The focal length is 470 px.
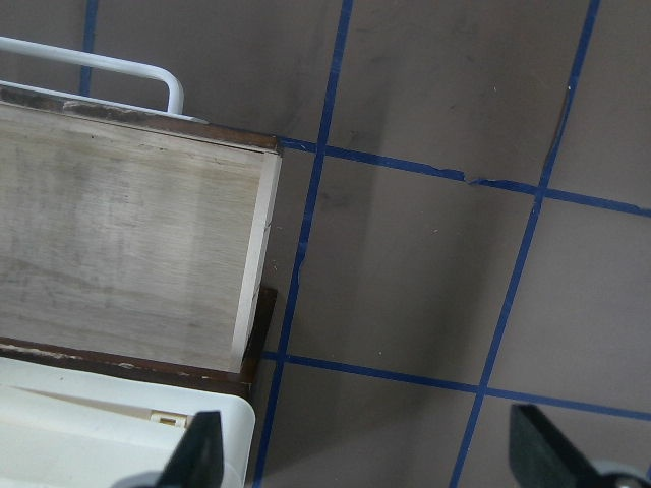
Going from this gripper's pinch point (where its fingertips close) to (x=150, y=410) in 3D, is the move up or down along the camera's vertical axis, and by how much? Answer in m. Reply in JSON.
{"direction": "down", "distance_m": 0.047}

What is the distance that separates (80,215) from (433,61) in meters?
0.352

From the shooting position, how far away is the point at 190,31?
1.506 ft

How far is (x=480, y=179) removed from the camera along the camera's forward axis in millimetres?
494

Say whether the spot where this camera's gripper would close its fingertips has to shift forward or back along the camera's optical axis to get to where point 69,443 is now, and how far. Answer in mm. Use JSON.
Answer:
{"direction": "forward", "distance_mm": 113}

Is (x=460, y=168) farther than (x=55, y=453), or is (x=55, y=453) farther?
(x=460, y=168)

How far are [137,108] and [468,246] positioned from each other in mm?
352

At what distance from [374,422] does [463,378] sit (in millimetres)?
116

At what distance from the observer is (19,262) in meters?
0.373

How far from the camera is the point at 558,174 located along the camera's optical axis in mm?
493

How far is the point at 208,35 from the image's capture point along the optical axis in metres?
0.460

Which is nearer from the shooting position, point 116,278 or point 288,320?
point 116,278

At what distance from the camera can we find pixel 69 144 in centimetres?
36.2

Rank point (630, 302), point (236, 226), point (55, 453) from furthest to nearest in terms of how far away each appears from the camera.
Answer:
point (630, 302), point (236, 226), point (55, 453)

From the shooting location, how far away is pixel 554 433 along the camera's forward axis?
12.4 cm

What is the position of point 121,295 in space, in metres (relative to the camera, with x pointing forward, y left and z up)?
(0.379, 0.169, -0.044)

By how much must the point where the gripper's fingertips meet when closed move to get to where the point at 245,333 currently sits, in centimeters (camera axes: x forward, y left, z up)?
(19.4, 7.5, -1.0)

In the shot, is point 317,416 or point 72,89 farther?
point 317,416

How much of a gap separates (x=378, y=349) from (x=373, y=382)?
4.2 cm

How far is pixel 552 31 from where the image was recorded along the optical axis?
0.462m

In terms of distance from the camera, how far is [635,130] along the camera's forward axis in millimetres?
484

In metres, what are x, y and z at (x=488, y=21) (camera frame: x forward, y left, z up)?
(0.459, -0.154, 0.215)

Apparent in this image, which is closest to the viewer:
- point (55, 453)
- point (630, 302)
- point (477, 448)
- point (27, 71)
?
point (55, 453)

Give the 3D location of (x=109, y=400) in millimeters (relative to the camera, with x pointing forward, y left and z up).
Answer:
(295, 140, -100)

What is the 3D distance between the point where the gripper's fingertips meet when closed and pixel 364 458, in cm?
45.5

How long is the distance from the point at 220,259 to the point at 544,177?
0.344 metres

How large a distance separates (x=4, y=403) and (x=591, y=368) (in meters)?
0.566
